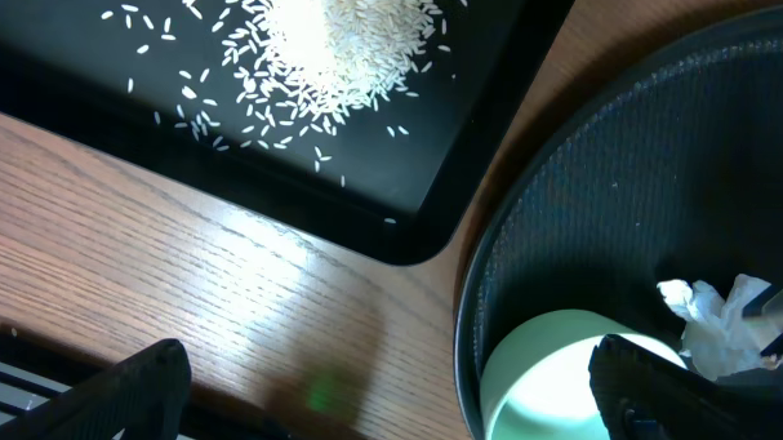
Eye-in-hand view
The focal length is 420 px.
Input: Keeping the gripper fixed, does the tissue seen at <721, 347> need to slide rightward to come in line with it? Return a boolean.
Output: false
Input: what vertical direction in the picture gets the gripper closer to the shallow black tray seen at <57, 60>, down or up?
Output: up
Input: Which way, left or right, should the shallow black tray seen at <57, 60> be dragged across the image to reach the round tray seen at <653, 198>?
Output: right
Input: Determine whether a 0.073 metres forward translation of the gripper moves the fingertips beyond the point level with the round tray seen at <653, 198>. Return a boolean.
Output: false
Input: Say whether the round tray seen at <653, 198> appears up or down from the tissue seen at <721, 347> in the image.
Output: up
